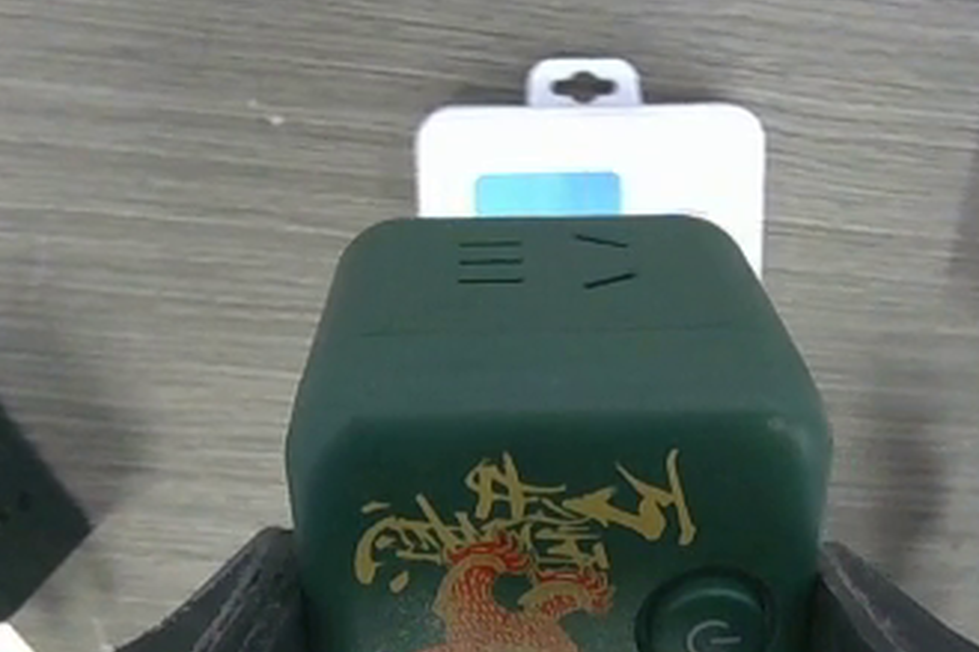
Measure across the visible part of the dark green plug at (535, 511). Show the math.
True size: about 5.4 cm
Opposite edges: (297, 516), (823, 505)
Size in pixels = sqrt((823 - 297)^2 + (516 - 505)^2) = 526 px
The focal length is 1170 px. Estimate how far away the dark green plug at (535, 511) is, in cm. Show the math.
Depth = focal length * true size / size in pixels = 1170 * 5.4 / 526 = 12.0 cm
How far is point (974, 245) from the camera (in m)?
0.306
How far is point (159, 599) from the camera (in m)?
0.311
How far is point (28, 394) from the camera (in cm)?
29.5
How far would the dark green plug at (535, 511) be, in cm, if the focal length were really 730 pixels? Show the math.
Depth = focal length * true size / size in pixels = 730 * 5.4 / 526 = 7.5 cm
